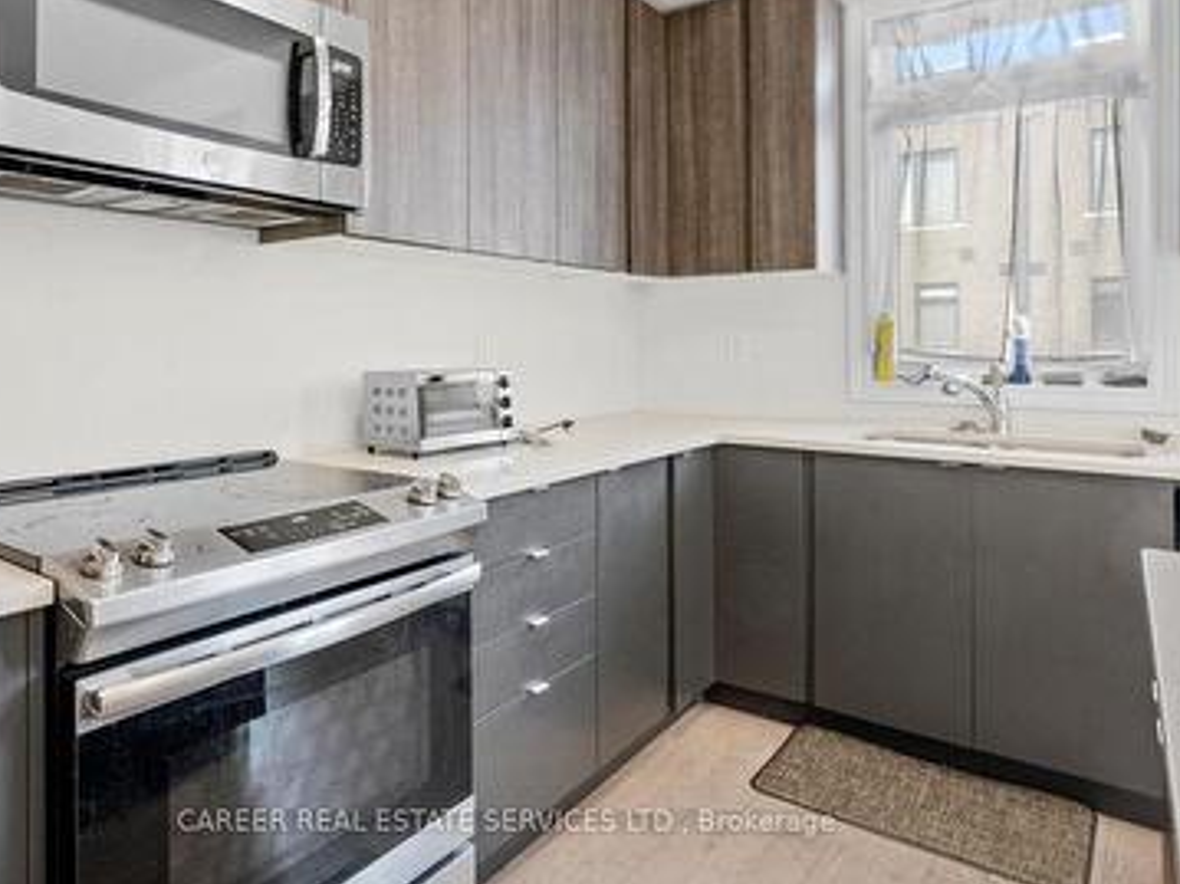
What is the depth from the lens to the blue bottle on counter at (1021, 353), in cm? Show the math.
Opposite edges: (1020, 314), (1019, 385)
True size parallel to the image plane ≈ 22.3 cm
Apparent size = √((1020 − 1019)² + (385 − 314)²) = 71 px
Focal length ≈ 850 px
Depth = focal length × true size ÷ apparent size = 850 × 22.3 ÷ 71 = 267.0 cm
